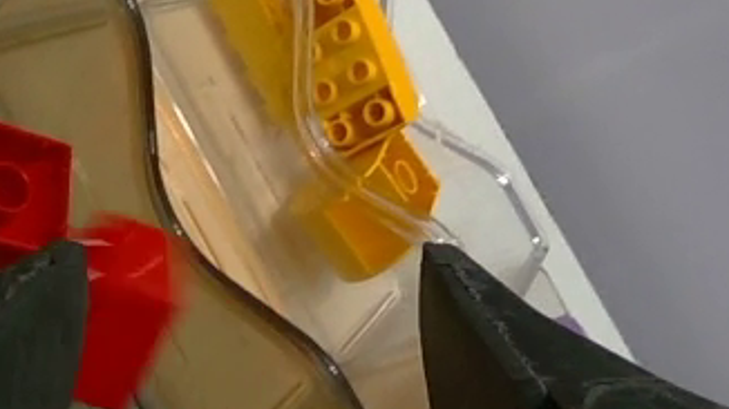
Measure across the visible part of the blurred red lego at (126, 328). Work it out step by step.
Physical size ≈ 4.3 cm
Edge pixels: (125, 217), (128, 405)
Size in pixels = √((128 - 125)² + (405 - 217)²) = 188 px
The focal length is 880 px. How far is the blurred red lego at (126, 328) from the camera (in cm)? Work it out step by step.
Distance = focal length · physical size / size in pixels = 880 · 4.3 / 188 = 20.1 cm
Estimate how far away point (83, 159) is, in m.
0.231
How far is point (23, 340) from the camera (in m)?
0.115
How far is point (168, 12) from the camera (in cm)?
32.0
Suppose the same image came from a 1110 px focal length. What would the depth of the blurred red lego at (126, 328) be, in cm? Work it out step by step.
Distance = focal length · physical size / size in pixels = 1110 · 4.3 / 188 = 25.4 cm
